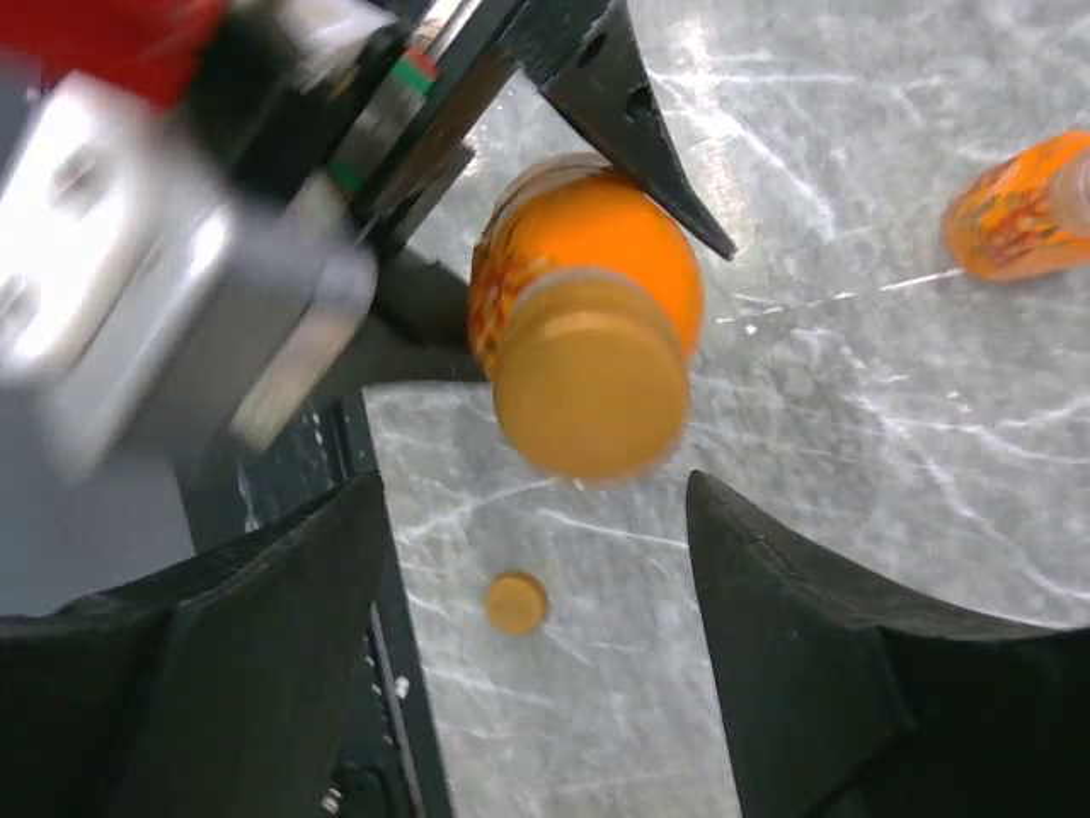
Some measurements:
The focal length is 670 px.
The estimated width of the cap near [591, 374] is 3.8 cm.
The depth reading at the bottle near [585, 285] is 13.8 cm.
